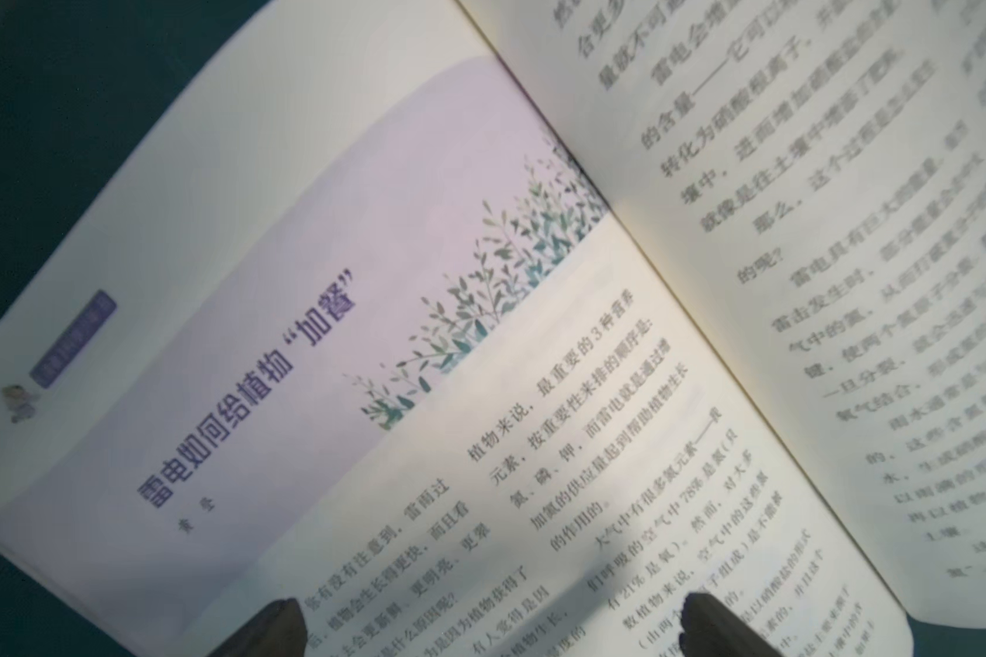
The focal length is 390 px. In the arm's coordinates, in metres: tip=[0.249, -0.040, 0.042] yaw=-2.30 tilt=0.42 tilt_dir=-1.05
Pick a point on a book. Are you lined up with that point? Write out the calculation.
Book: pixel (479, 346)
Going straight down, the gripper lands at: (486, 543)
Gap right in the picture ≈ -0.003 m
Gap up in the picture ≈ 0.054 m
Picture right, in the arm's axes = (cos(yaw), sin(yaw)) = (cos(-2.30), sin(-2.30)) = (-0.666, -0.746)
Picture up, in the arm's axes = (-sin(yaw), cos(yaw)) = (0.746, -0.666)
Move = gap right × picture right + gap up × picture up = -0.003 × (-0.666, -0.746) + 0.054 × (0.746, -0.666) = (0.042, -0.034) m
New position = tip + move = (0.249, -0.040) + (0.042, -0.034) = (0.291, -0.074) m
Length of the move = √(0.042² + (-0.034)²) = 0.054 m
Lined up (within 0.02 m)? 0.054 ≥ 0.02, so no
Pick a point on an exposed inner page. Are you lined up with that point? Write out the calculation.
Exposed inner page: pixel (818, 152)
Going straight down, the gripper lands at: (486, 543)
Gap right in the picture ≈ 0.071 m
Gap up in the picture ≈ 0.095 m
Picture right, in the arm's axes = (cos(yaw), sin(yaw)) = (cos(-2.30), sin(-2.30)) = (-0.666, -0.746)
Picture up, in the arm's axes = (-sin(yaw), cos(yaw)) = (0.746, -0.666)
Move = gap right × picture right + gap up × picture up = 0.071 × (-0.666, -0.746) + 0.095 × (0.746, -0.666) = (0.024, -0.116) m
New position = tip + move = (0.249, -0.040) + (0.024, -0.116) = (0.273, -0.156) m
Length of the move = √(0.024² + (-0.116)²) = 0.118 m
Lined up (within 0.02 m)? 0.118 ≥ 0.02, so no
